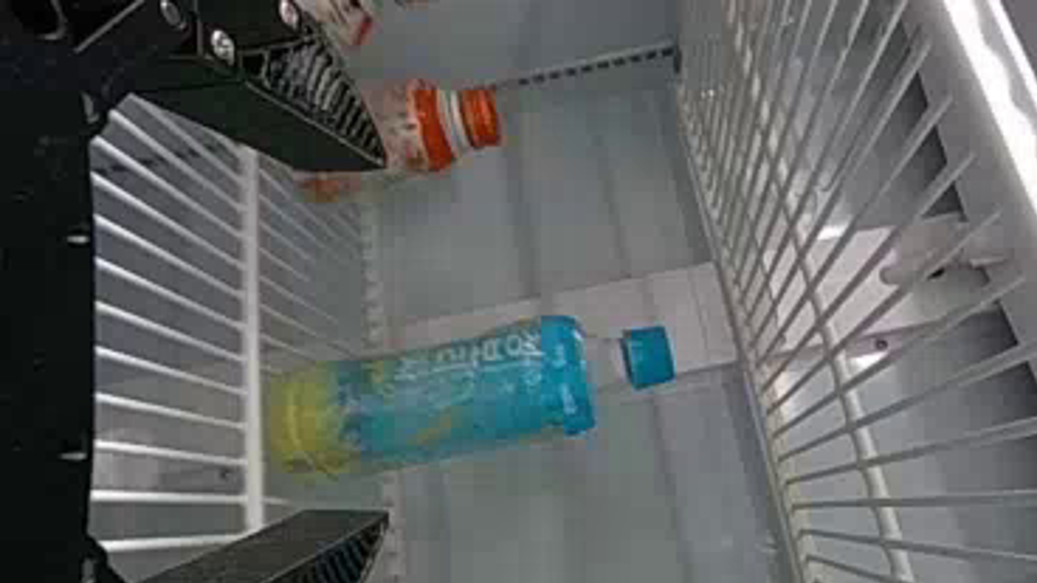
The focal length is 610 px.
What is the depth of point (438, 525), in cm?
45.5
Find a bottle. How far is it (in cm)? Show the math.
Position in the image: (441, 401)
Opposite edges: (270, 429), (672, 355)
Span in the image = sqrt((672 - 270)^2 + (429 - 355)^2) = 409 px
Real span: about 20.1 cm
Distance = focal length * real span / span in the image = 610 * 20.1 / 409 = 30.0 cm
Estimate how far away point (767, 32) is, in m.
0.295
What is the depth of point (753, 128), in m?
0.340
